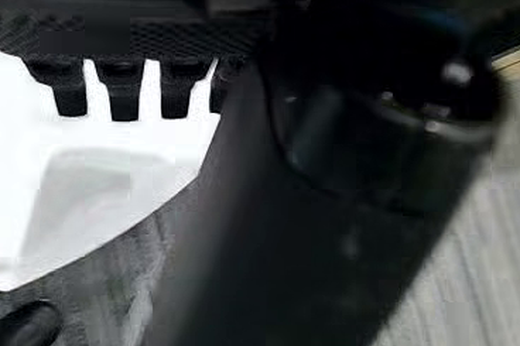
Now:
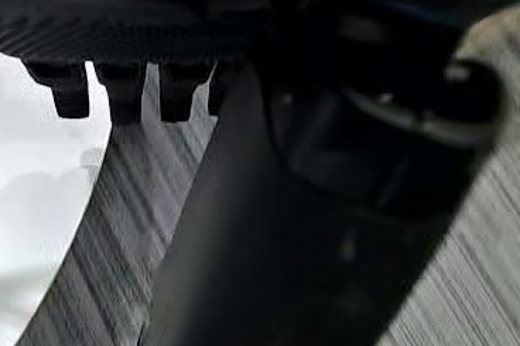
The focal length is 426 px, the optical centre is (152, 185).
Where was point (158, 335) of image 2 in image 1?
on the gripper
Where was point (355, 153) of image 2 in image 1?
on the gripper
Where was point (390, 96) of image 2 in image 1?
on the gripper
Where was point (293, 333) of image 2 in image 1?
on the gripper
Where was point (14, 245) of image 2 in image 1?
hidden
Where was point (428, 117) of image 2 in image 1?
on the gripper
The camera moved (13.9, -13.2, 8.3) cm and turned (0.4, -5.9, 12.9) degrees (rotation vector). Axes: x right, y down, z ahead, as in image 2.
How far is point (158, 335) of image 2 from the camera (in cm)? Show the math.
In image 1: it moves with the camera, so can't triangulate
Estimated depth: about 6.9 cm
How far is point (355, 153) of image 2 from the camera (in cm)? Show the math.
In image 1: it moves with the camera, so can't triangulate
Estimated depth: about 4.3 cm
